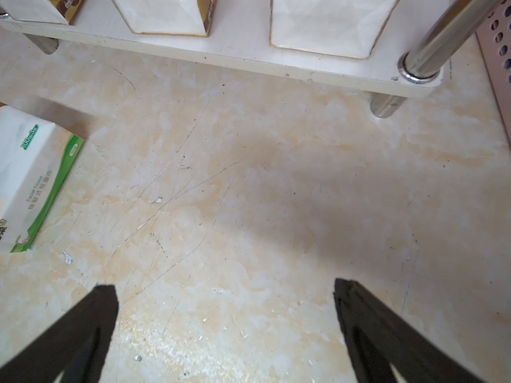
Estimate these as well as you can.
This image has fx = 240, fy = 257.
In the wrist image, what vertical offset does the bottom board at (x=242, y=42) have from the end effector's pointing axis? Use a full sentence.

Viewed through the wrist-mounted camera, the bottom board at (x=242, y=42) is displaced vertically from the gripper's boresight by 85 mm up.

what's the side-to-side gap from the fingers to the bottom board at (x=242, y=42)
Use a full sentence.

Relative to the jaws, the side-to-side position of the bottom board at (x=242, y=42) is 16 mm right.

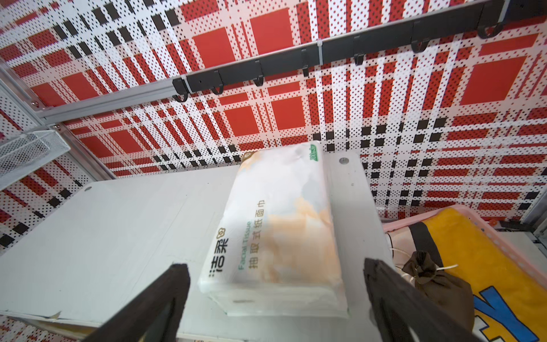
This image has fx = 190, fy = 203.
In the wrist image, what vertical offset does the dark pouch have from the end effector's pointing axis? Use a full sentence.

Viewed through the wrist-mounted camera, the dark pouch is displaced vertically from the gripper's boresight by 216 mm down.

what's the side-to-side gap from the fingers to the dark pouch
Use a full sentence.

Relative to the jaws, the side-to-side position of the dark pouch is 273 mm right.

